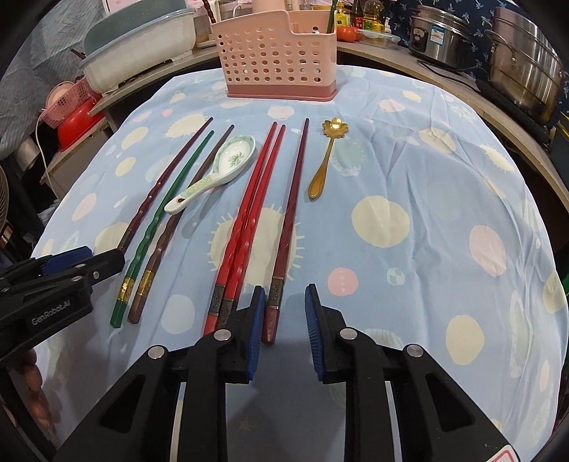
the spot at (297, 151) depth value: 20.2 cm
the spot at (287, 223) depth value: 15.5 cm
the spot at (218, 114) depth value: 26.8 cm
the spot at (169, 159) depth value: 22.2 cm
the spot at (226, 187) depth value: 18.3 cm
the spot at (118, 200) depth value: 19.3 cm
